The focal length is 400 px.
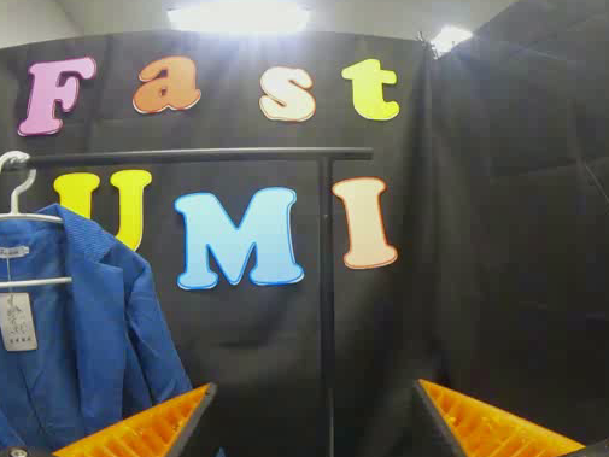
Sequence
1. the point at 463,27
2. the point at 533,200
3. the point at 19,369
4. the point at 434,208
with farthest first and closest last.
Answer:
the point at 463,27 → the point at 434,208 → the point at 533,200 → the point at 19,369

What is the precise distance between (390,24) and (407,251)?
2362 mm

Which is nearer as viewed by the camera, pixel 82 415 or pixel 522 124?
pixel 82 415

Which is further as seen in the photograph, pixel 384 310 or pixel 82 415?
pixel 384 310

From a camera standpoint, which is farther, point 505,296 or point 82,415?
point 505,296

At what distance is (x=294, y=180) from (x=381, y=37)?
694 millimetres

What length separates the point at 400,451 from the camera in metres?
1.093

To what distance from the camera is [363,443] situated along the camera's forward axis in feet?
3.571

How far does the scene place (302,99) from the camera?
1.156m

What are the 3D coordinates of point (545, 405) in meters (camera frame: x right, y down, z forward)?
(0.550, 0.475, 0.675)

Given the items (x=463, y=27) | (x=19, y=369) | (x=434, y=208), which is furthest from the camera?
(x=463, y=27)

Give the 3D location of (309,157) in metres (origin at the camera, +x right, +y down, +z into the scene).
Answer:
(0.006, -0.098, 0.464)

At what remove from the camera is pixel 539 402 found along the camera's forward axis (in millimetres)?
695

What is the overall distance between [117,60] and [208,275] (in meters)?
0.891

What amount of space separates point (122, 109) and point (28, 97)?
0.415 meters

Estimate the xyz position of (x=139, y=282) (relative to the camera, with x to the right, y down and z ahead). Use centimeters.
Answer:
(-23.9, 9.1, 51.9)

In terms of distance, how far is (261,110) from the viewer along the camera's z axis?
114.0 cm

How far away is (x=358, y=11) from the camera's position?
2.384 meters

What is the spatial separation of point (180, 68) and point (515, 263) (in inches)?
47.48

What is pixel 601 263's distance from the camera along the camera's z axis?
618 millimetres

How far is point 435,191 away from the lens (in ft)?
3.615

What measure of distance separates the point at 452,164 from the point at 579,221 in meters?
0.475

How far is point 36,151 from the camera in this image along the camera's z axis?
1041 mm
